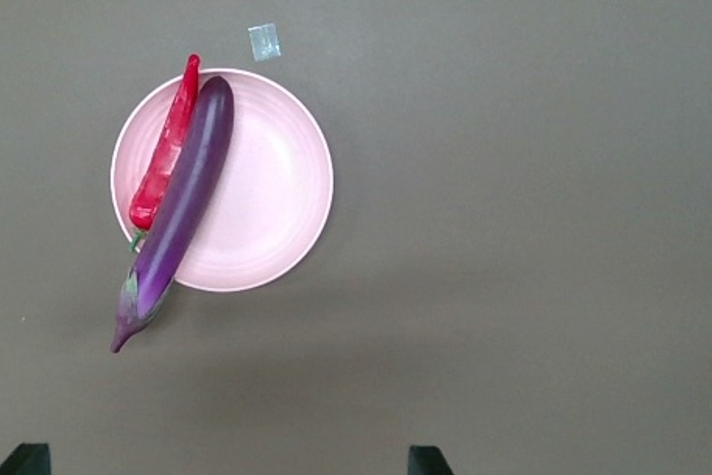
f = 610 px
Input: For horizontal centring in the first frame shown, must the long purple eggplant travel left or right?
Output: right
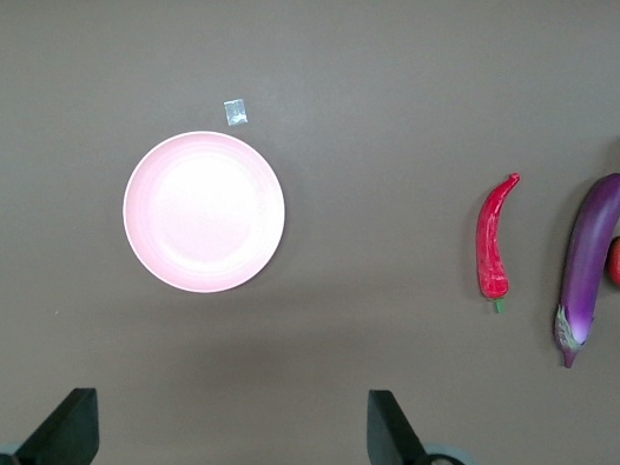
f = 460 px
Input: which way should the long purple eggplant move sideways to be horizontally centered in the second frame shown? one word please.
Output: left
